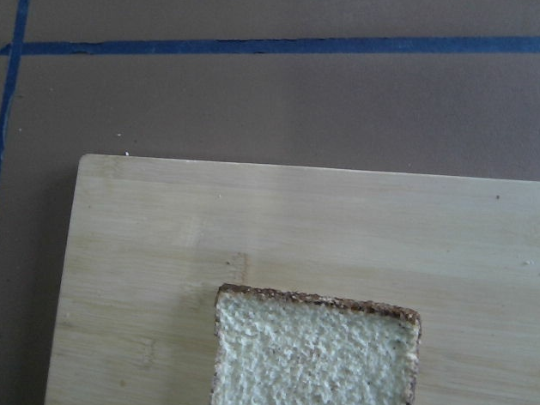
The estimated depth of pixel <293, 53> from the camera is 25.8 centimeters.
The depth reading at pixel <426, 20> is 24.4 centimeters.
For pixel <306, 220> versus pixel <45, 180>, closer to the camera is pixel <306, 220>.
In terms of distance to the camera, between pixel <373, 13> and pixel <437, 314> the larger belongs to pixel <373, 13>.
